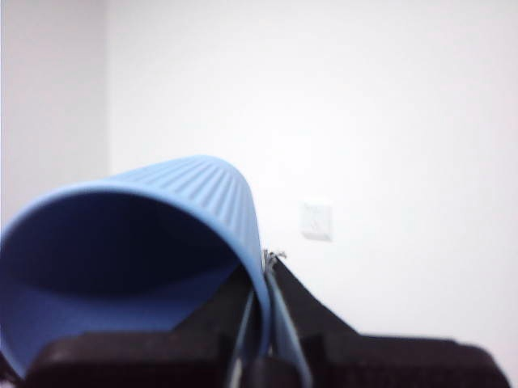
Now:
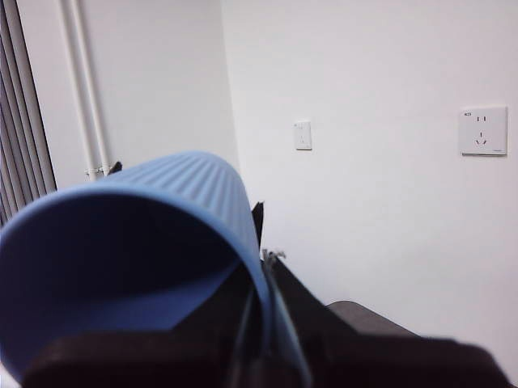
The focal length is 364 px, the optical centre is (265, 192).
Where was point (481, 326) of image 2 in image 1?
hidden
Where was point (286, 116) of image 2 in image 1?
hidden
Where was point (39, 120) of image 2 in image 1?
out of view
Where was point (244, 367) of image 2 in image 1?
on the gripper
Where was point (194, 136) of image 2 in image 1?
hidden
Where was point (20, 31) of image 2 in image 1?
out of view
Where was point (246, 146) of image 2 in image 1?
hidden
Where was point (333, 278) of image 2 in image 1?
hidden
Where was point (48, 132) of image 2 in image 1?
out of view
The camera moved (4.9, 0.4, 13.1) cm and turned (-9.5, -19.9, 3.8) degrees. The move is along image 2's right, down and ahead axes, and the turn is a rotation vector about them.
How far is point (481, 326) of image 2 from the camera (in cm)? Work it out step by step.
Same point in image 1: hidden, so can't triangulate
Depth: about 74.7 cm
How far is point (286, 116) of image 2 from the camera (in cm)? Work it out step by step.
Same point in image 1: hidden, so can't triangulate
Depth: about 111.0 cm
